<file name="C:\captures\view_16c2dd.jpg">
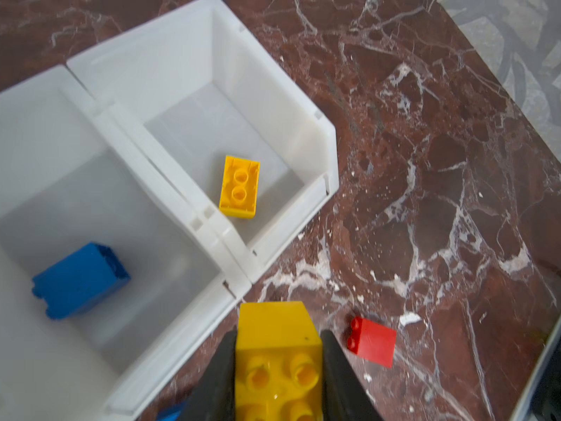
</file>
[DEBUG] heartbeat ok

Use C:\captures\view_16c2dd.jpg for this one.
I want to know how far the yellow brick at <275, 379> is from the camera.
8.2 cm
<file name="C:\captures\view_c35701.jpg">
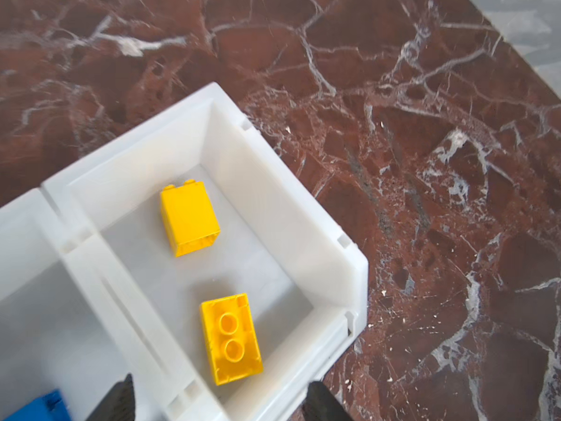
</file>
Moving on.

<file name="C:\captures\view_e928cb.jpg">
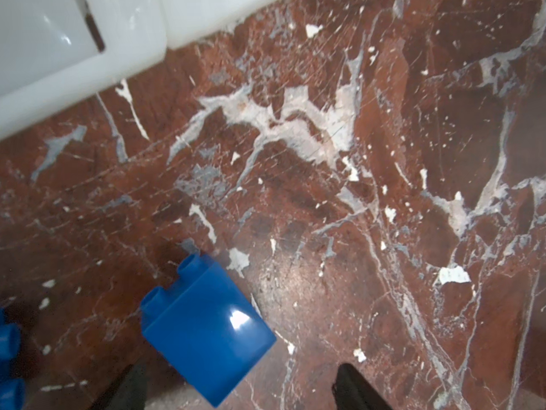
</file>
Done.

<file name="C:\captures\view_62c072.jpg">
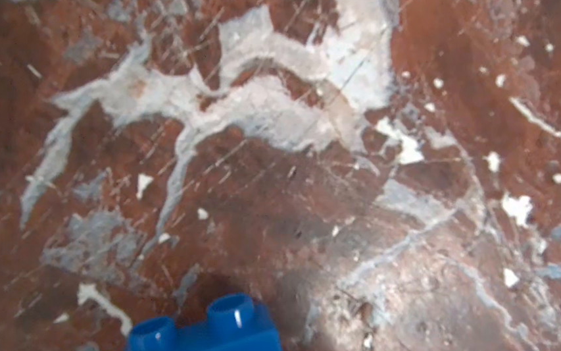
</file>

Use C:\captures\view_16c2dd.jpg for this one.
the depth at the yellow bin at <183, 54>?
19.7 cm
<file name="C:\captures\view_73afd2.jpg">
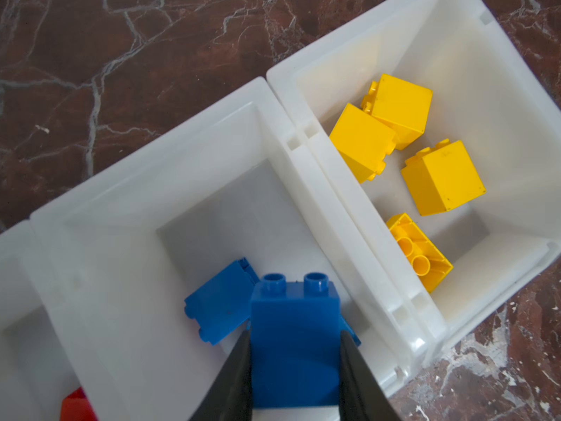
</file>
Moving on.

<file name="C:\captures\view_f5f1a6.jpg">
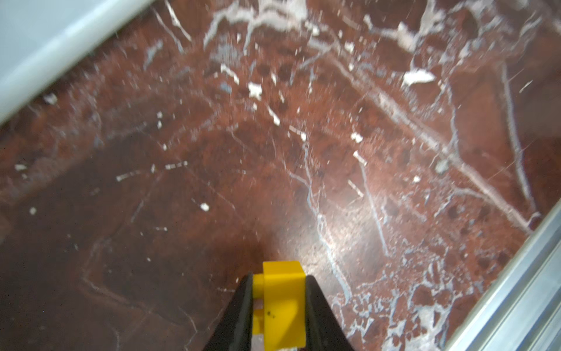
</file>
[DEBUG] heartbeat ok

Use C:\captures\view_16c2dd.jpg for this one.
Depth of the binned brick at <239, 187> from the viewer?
21.1 cm
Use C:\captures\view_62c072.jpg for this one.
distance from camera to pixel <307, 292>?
10.0 cm
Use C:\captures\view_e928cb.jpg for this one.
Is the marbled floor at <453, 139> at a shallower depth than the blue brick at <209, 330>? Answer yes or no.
No
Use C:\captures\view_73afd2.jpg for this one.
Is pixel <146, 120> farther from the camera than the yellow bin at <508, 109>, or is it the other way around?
Pixel <146, 120>
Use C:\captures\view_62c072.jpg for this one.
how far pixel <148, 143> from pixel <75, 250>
2.6 cm
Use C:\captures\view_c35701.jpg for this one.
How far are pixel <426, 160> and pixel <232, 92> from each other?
20.5 cm
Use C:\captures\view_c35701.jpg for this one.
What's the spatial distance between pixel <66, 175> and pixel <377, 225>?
25.3 cm
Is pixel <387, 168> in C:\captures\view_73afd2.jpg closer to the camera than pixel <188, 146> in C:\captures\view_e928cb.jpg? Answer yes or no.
No
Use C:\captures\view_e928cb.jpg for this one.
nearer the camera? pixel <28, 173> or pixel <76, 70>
Pixel <76, 70>
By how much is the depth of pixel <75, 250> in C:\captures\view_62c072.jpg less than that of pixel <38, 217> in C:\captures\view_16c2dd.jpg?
9.8 cm
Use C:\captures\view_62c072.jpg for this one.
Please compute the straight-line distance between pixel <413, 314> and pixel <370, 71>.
5.3 cm
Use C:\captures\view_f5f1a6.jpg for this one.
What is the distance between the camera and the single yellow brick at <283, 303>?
8.8 cm
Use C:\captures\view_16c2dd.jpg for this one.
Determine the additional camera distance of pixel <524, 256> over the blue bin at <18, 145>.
17.2 cm
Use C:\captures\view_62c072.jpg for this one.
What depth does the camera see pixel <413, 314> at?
10.5 cm
